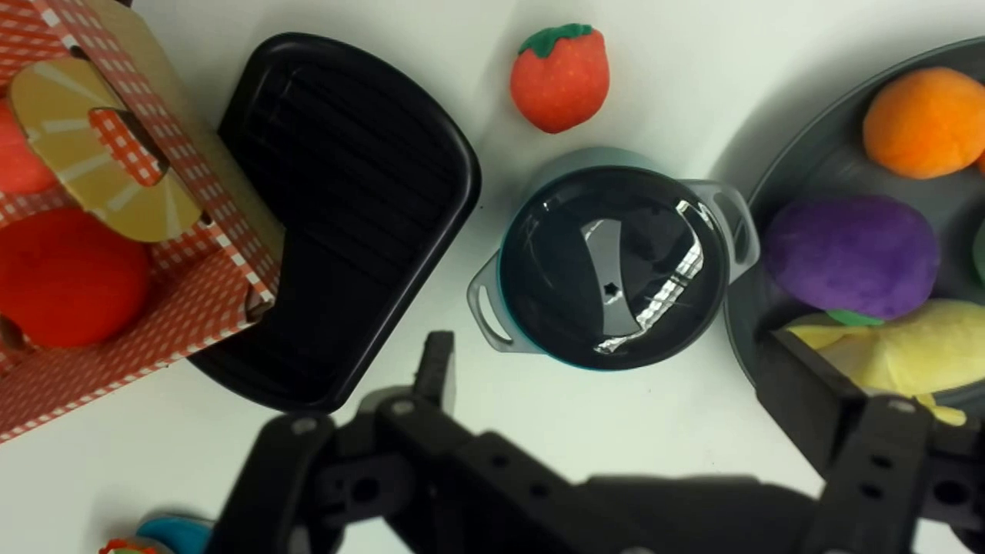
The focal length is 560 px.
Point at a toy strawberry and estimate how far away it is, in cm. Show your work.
Location: (559, 81)
Edges: (510, 88), (609, 69)
Apparent size = sqrt((609 - 510)^2 + (88 - 69)^2) = 101 px
Actual size ≈ 5.3 cm
Depth = focal length * actual size / apparent size = 560 * 5.3 / 101 = 29.4 cm
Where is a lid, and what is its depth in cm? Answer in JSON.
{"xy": [551, 268], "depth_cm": 28.6}
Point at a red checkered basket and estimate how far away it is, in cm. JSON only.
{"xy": [255, 265], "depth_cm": 27.1}
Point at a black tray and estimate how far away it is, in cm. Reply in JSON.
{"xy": [361, 155], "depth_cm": 36.4}
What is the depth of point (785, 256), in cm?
30.6
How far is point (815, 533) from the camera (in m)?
0.07
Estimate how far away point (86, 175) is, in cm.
21.5
